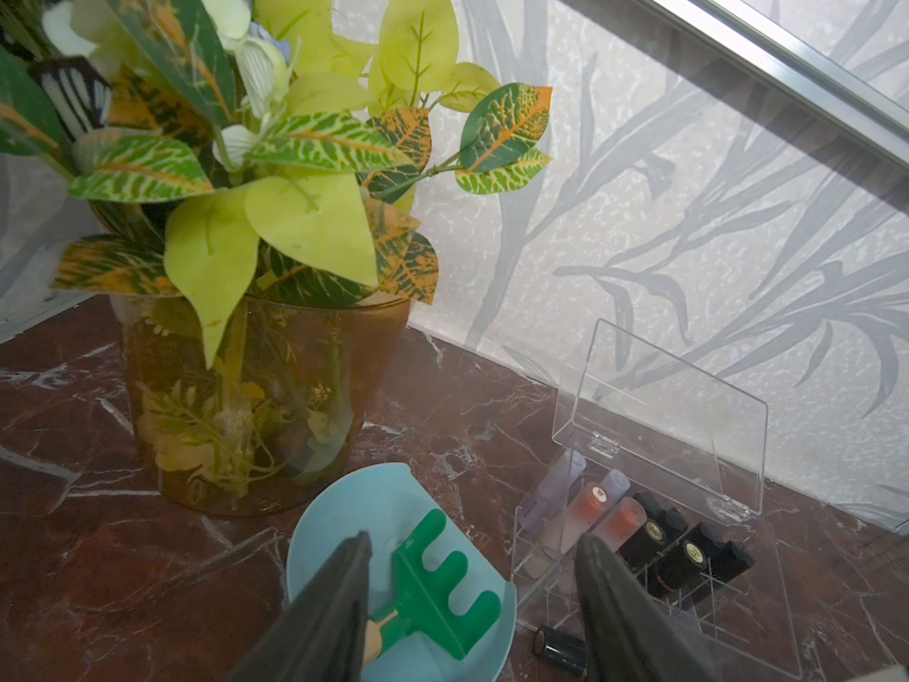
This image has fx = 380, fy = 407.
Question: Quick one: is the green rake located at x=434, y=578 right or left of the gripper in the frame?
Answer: left

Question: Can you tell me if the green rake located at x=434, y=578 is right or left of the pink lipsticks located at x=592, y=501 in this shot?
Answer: left

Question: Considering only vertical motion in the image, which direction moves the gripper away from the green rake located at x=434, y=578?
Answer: up

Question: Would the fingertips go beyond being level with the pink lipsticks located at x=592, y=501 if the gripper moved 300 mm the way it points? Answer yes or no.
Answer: yes

